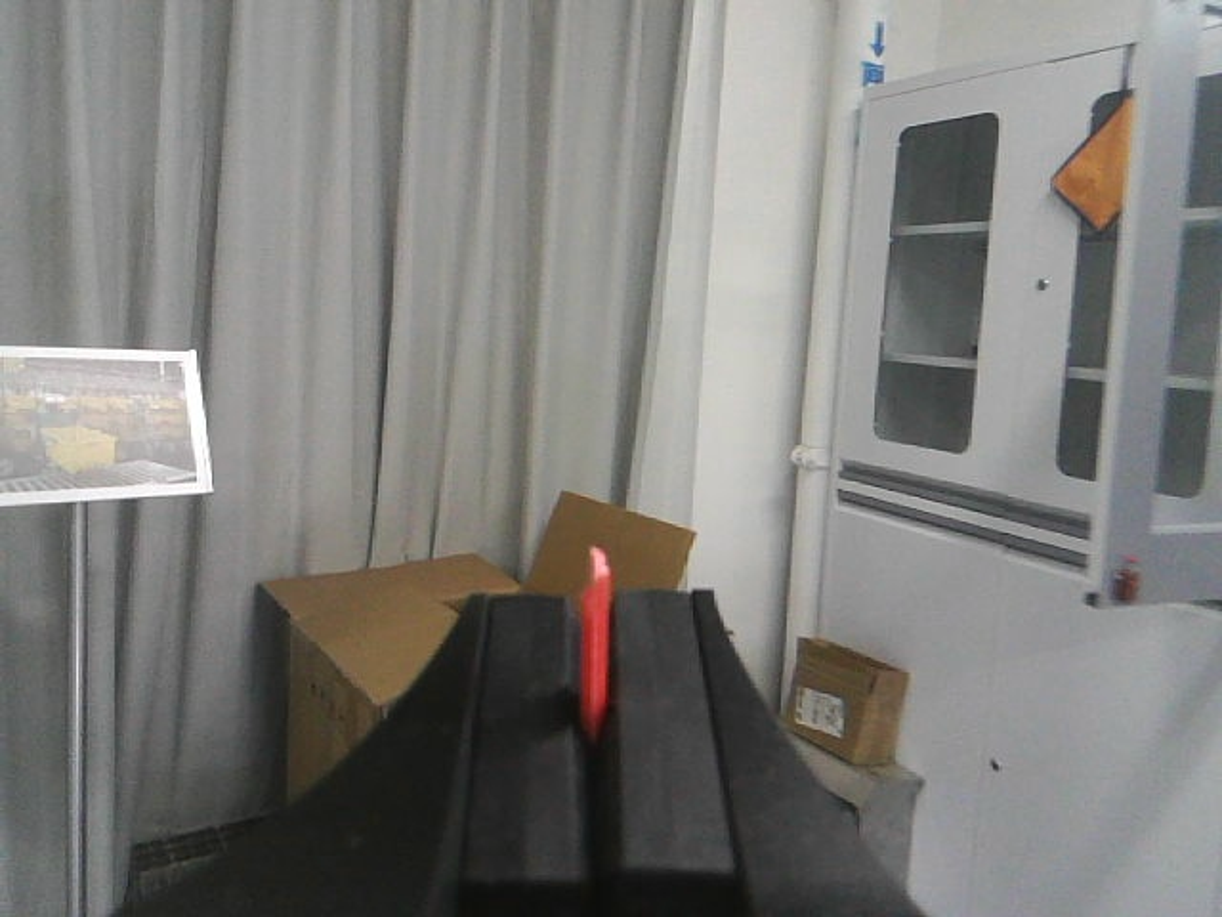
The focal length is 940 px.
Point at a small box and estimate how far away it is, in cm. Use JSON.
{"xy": [841, 698], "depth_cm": 188.4}
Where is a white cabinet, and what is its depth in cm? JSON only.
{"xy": [993, 423], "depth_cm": 170.6}
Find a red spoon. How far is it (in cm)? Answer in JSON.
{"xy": [596, 640], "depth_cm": 9.2}
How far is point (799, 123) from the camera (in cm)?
214.6
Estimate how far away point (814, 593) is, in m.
2.12
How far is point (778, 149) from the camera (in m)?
2.13
